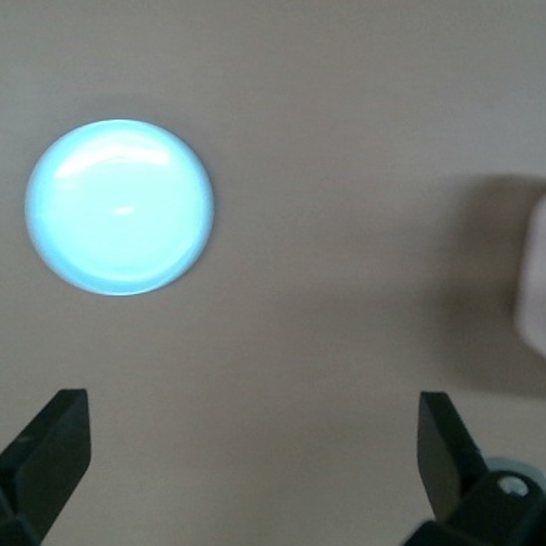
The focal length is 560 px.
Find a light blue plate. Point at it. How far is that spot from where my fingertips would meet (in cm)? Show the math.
Where the fingertips would meet: pixel (253, 423), depth ~ 16.4 cm
Light blue plate: pixel (118, 202), depth ~ 60.2 cm
Ahead = object depth - fingertip depth = 60.2 - 16.4 = 43.8 cm
Right of the fingertips ~ -17.2 cm
Down from the fingertips ~ -7.3 cm
Straight-line distance = sqrt(ahead**2 + right**2 + down**2) = sqrt(43.8**2 + (-17.2)**2 + (-7.3)**2) = 47.6 cm
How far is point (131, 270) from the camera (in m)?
0.607
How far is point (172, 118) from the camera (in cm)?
60.6
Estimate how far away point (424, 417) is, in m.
0.148
